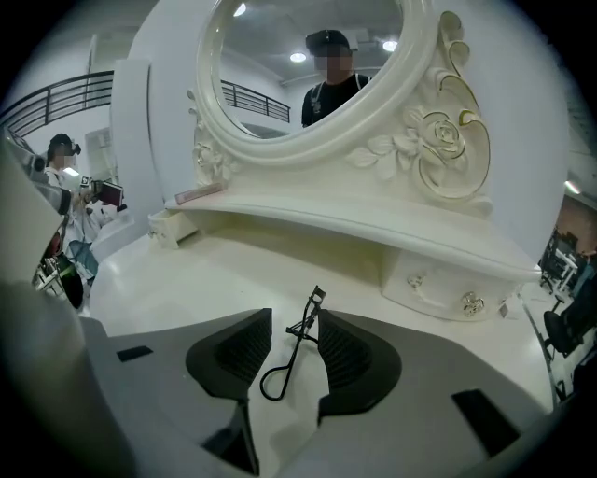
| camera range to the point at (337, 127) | 16.9 cm |
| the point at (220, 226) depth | 35.5 cm |
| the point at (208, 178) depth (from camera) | 35.7 cm |
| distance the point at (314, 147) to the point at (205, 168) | 33.0 cm |
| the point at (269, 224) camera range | 33.0 cm |
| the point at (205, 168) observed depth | 33.6 cm |
